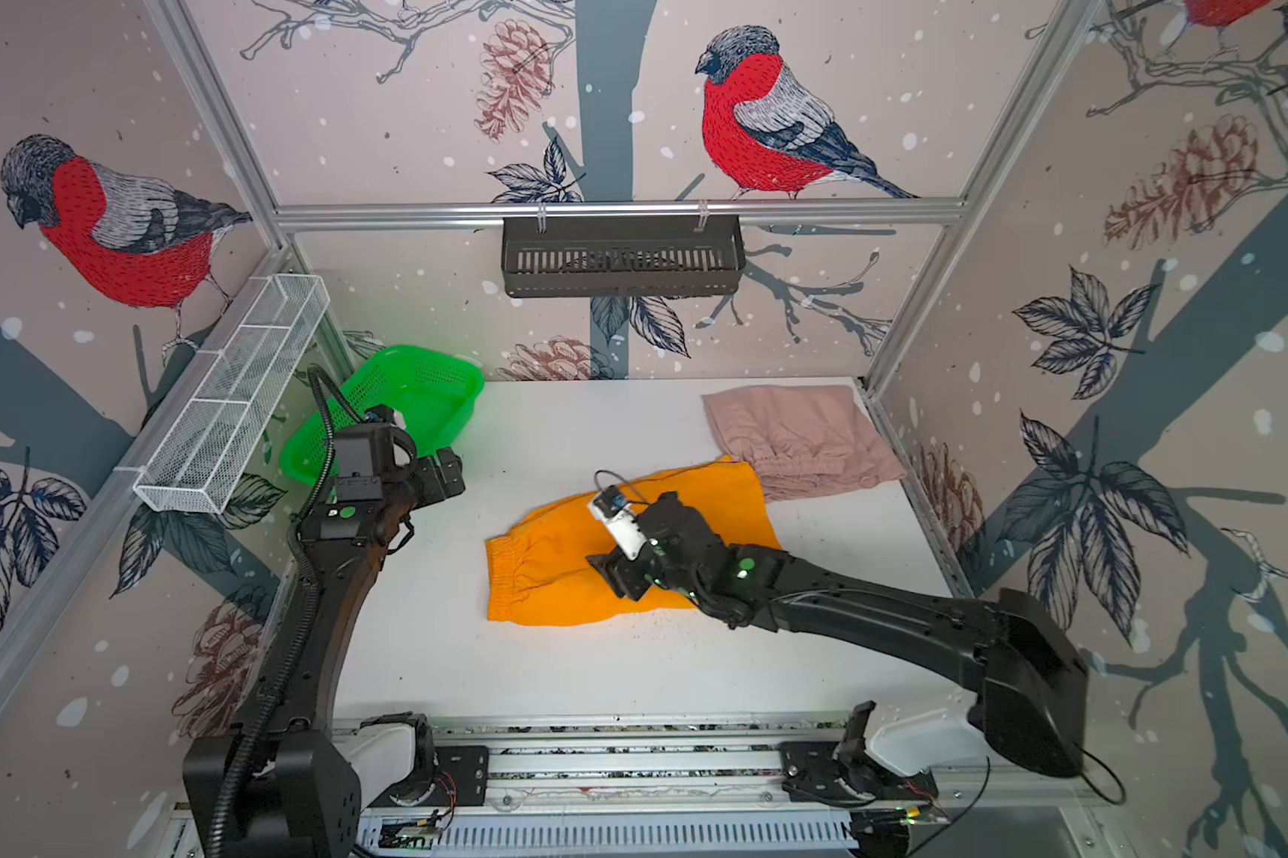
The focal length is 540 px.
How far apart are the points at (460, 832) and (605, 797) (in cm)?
19.4
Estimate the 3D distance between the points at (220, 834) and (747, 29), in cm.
104.7
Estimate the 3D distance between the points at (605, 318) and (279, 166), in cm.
63.1
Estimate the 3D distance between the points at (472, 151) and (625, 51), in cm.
27.9
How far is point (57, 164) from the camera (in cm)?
59.2
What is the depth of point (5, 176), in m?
0.540
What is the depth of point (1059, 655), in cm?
44.6
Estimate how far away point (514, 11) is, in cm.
75.6
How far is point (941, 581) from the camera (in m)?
0.949
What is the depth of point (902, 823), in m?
0.703
